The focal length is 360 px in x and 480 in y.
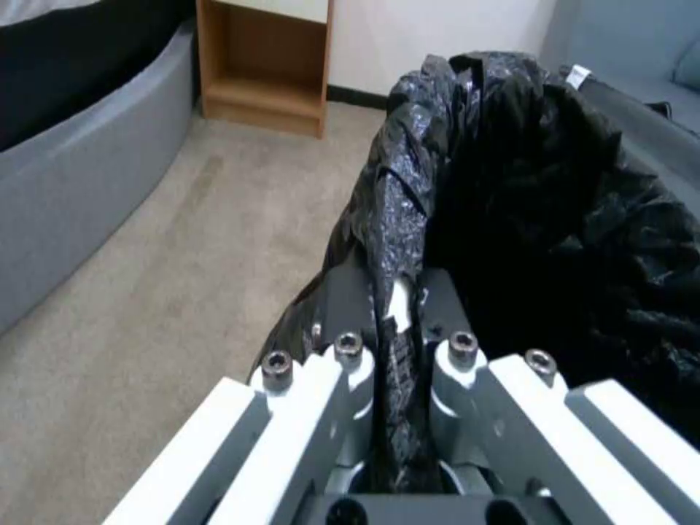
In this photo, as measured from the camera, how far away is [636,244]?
19.7 centimetres

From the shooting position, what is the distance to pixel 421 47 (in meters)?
1.391

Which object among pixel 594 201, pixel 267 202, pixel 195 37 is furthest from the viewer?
pixel 195 37

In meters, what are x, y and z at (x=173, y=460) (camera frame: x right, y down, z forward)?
(-0.032, 0.027, 0.064)

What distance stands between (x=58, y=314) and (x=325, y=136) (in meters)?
0.853

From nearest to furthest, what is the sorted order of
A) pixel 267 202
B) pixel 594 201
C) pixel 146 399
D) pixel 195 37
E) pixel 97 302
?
pixel 594 201
pixel 146 399
pixel 97 302
pixel 267 202
pixel 195 37

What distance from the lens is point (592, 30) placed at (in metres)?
1.225

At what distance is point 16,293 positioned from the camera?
21.96 inches

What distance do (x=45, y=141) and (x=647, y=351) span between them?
0.800m

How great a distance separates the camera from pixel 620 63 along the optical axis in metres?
1.246

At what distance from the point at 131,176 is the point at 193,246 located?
182 millimetres

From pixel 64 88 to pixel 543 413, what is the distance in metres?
0.810

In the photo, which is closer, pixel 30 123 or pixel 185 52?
pixel 30 123

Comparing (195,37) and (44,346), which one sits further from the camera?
(195,37)

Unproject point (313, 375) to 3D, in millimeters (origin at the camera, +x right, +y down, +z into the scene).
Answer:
(-8, 19, 80)

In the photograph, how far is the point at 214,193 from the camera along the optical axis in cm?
90.6

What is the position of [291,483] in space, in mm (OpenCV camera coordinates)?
(-10, 28, 60)

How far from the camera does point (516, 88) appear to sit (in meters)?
0.156

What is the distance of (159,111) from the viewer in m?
0.856

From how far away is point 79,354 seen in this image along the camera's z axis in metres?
0.557

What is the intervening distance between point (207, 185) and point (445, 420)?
3.073ft

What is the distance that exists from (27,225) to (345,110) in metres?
1.081

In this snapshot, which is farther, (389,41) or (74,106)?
(389,41)
